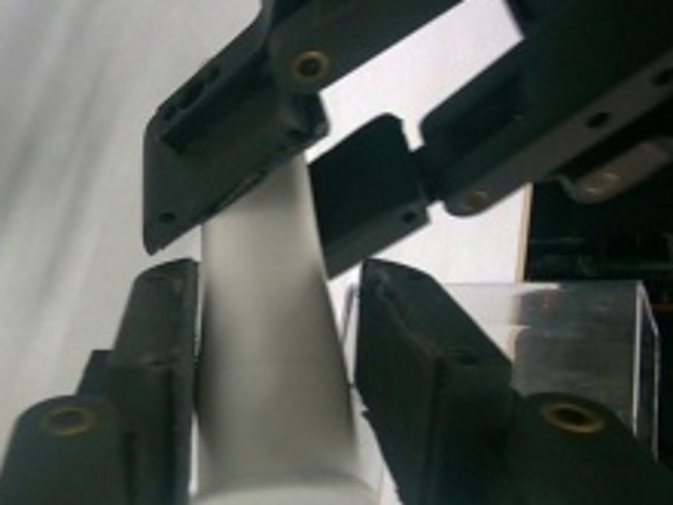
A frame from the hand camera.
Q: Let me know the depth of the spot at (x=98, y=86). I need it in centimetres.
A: 15.7 centimetres
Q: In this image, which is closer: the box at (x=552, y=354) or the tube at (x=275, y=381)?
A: the tube
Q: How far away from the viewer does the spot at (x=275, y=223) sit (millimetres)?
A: 93 millimetres
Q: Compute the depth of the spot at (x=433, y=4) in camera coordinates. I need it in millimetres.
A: 91 millimetres
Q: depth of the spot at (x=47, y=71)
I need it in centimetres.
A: 14.3 centimetres
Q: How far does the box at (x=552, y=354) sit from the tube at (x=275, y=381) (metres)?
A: 0.171 metres
